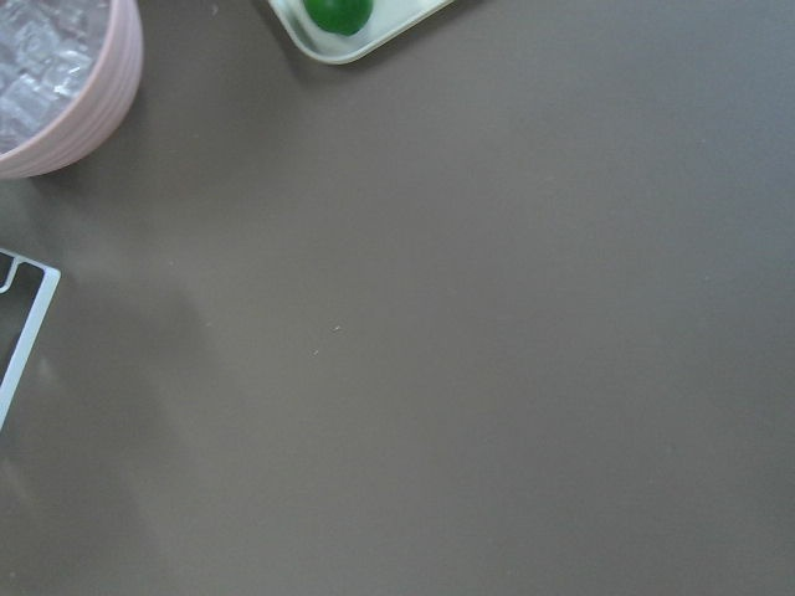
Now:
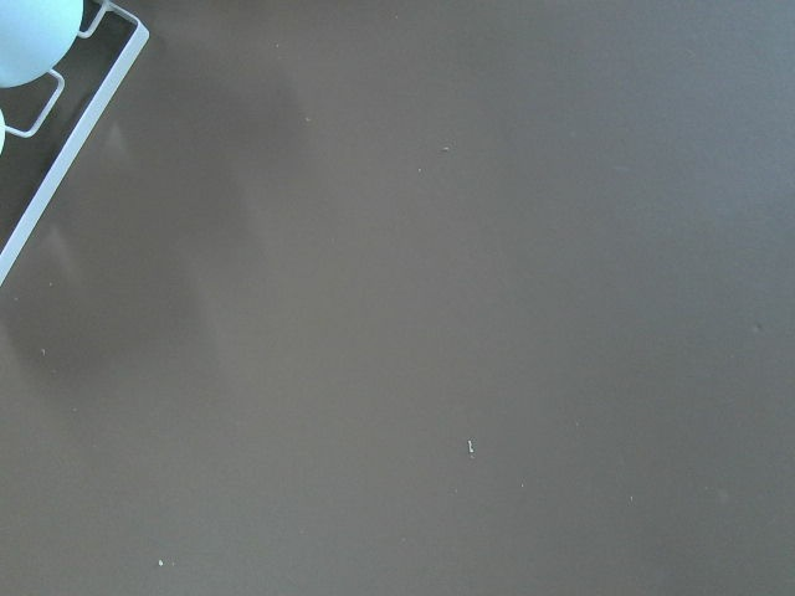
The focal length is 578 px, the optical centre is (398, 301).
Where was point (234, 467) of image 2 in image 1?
out of view
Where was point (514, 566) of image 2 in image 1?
out of view
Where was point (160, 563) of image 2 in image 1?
out of view
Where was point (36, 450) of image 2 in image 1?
out of view
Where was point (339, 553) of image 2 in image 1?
out of view
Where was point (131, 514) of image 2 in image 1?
out of view
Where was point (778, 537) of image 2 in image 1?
out of view
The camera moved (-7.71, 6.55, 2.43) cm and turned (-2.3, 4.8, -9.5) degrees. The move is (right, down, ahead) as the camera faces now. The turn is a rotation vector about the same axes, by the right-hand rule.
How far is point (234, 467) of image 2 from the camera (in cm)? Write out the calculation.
Same point in image 1: out of view, so can't triangulate
Depth: about 36.1 cm
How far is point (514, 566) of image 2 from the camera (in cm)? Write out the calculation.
Same point in image 1: out of view, so can't triangulate
Depth: about 36.3 cm
